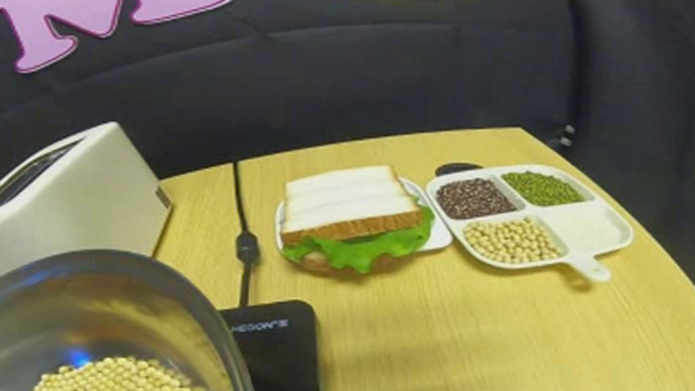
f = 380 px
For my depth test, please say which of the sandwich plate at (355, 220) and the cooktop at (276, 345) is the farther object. the sandwich plate
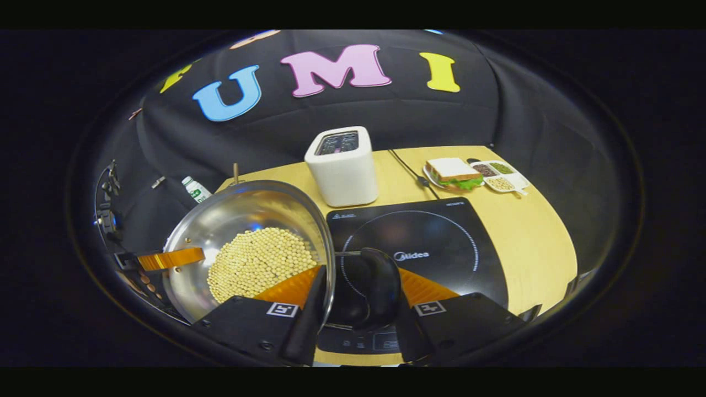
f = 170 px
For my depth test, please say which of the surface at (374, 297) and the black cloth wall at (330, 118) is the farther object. the black cloth wall at (330, 118)
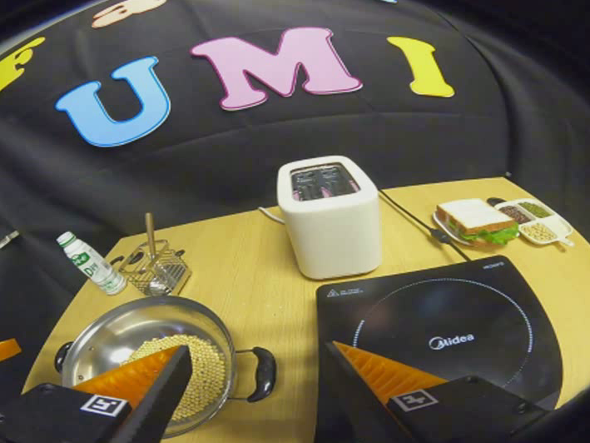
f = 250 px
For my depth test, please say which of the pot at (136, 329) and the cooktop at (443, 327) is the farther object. the pot
